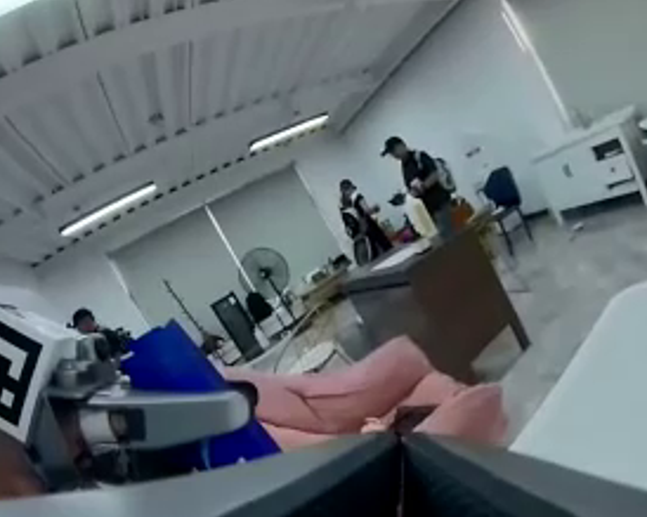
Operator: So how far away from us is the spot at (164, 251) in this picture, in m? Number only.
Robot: 4.776
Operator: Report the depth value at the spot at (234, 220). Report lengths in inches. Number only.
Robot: 189.3
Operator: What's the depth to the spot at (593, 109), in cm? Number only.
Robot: 270.8
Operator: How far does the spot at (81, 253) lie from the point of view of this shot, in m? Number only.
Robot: 4.547
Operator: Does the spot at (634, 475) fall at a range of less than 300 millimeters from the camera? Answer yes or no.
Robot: No
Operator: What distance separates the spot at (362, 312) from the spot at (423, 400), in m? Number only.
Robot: 1.088
